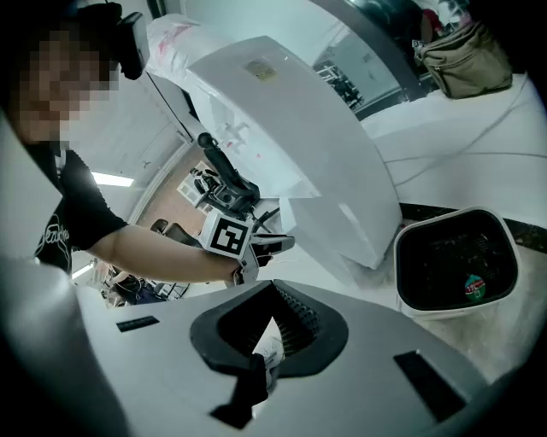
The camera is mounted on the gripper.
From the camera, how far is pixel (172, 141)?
Approximately 2503mm.
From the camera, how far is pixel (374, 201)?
Approximately 347mm.
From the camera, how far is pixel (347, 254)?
Approximately 493mm.
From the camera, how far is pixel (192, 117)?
Approximately 2109mm.
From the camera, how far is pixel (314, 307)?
Approximately 63mm.
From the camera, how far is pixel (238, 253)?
Approximately 213mm.
